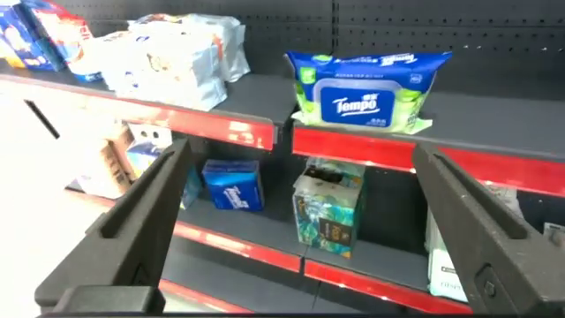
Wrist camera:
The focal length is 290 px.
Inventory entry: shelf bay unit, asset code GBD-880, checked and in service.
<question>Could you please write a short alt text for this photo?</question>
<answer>A gripper's dark jaws frame store shelves holding assorted packaged goods.</answer>
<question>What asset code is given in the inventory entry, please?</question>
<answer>GBD-880</answer>
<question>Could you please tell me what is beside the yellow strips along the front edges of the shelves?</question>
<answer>The strips along the shelf edges are actually red, not yellow, and packaged goods sit on the shelves behind them.</answer>
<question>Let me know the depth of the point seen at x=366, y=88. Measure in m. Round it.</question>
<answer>Roughly 0.38 m.</answer>
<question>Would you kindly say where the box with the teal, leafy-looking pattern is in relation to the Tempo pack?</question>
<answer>The patterned box is on the shelf below the Tempo pack.</answer>
